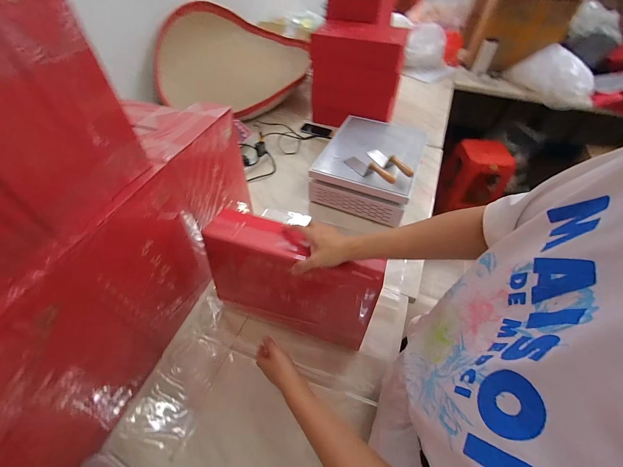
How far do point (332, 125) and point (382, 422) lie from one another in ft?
3.929

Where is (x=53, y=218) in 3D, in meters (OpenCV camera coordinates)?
(-0.339, -0.020, 0.356)

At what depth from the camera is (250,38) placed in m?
1.617

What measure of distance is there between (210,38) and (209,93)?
287 millimetres

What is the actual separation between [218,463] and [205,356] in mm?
205

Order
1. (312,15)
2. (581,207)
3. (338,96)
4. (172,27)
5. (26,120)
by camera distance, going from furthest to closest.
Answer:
(312,15) → (172,27) → (338,96) → (26,120) → (581,207)

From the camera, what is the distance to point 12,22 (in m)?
0.277

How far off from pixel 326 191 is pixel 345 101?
0.552 m

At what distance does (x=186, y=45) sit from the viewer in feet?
4.839

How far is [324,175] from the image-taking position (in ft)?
2.798

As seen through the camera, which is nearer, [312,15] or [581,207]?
[581,207]

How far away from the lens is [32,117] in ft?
1.048

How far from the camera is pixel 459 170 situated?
170.6 centimetres

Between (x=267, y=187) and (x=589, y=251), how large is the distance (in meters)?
0.903

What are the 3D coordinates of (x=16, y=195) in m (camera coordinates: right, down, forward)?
(-0.346, -0.045, 0.317)

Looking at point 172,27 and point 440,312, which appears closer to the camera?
point 440,312

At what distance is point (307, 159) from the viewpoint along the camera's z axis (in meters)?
1.136

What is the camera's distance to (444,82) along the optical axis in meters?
1.724

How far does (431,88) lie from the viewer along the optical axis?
167.6cm

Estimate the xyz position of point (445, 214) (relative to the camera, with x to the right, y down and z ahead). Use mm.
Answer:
(204, -29, 414)

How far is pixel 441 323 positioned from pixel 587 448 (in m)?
0.230

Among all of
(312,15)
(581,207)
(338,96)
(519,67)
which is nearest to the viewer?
(581,207)

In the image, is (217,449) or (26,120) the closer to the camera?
(26,120)
